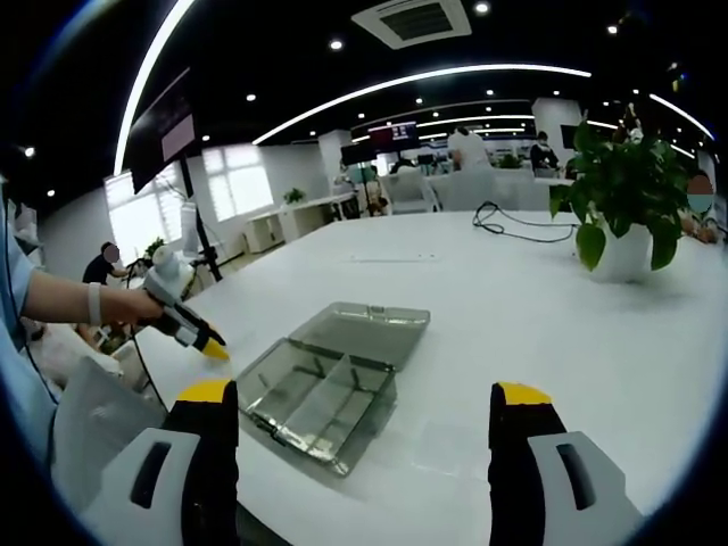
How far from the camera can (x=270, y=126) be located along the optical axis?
4249mm

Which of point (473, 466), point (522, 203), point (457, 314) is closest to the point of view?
point (473, 466)

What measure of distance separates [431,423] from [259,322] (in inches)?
14.97

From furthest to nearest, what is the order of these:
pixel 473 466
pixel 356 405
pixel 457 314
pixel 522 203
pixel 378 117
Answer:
pixel 378 117 → pixel 522 203 → pixel 457 314 → pixel 356 405 → pixel 473 466

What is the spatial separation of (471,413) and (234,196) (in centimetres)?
552.2

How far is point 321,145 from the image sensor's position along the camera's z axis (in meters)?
5.517

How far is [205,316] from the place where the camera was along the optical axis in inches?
20.58

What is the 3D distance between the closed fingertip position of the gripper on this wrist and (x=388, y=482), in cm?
11.2

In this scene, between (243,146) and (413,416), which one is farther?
(243,146)

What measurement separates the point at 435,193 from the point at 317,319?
5.829 feet

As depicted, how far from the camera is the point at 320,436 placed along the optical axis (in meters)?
0.201

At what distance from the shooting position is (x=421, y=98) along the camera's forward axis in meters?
4.052

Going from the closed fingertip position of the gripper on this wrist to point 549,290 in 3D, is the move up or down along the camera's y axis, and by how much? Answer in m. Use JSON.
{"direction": "up", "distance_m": 0.040}

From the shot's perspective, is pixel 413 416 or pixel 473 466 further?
pixel 413 416

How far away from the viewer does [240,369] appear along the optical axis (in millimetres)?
320

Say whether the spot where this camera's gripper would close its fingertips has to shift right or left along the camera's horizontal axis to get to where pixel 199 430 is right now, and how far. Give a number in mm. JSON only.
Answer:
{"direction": "left", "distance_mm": 65}

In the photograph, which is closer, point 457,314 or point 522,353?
point 522,353

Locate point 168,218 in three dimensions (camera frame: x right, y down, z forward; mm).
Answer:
(-3639, -1099, 3276)

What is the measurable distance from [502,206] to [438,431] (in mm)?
1104

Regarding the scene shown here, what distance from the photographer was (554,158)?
96.76 inches

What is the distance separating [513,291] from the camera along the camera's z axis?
1.188 feet

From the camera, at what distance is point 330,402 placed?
0.797 feet

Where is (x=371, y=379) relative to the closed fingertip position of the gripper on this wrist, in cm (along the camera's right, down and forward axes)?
(0.3, 4.7, 11.8)

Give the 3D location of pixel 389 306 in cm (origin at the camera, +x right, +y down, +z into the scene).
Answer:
(4.3, 4.9, 41.5)

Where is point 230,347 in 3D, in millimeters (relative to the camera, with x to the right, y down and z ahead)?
(-247, 127, 380)

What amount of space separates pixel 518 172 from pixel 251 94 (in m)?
4.222

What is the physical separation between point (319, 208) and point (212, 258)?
11.308 ft
